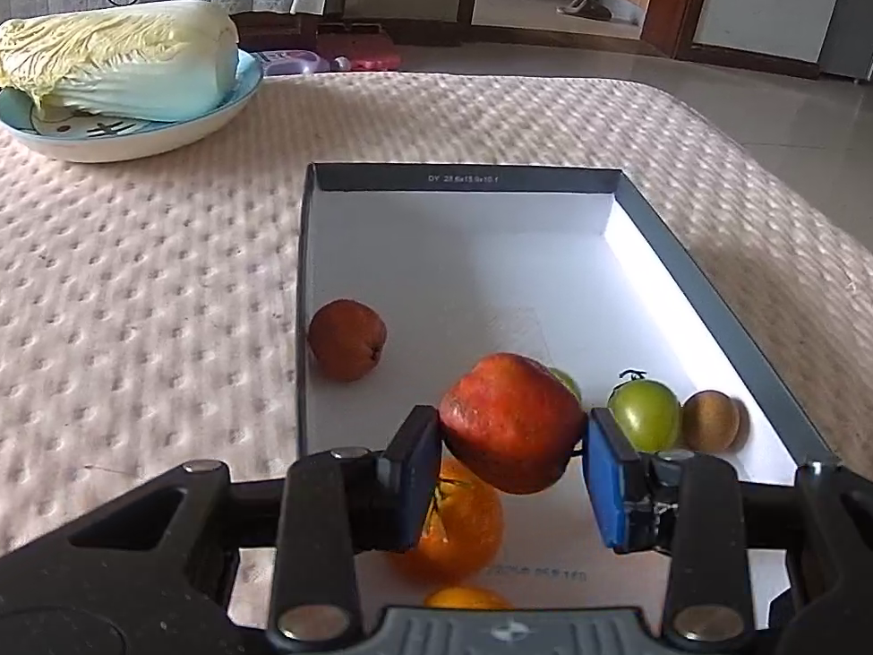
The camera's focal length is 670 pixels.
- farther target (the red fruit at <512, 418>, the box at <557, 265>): the box
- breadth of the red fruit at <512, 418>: 3 cm
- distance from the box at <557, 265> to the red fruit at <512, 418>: 22 cm
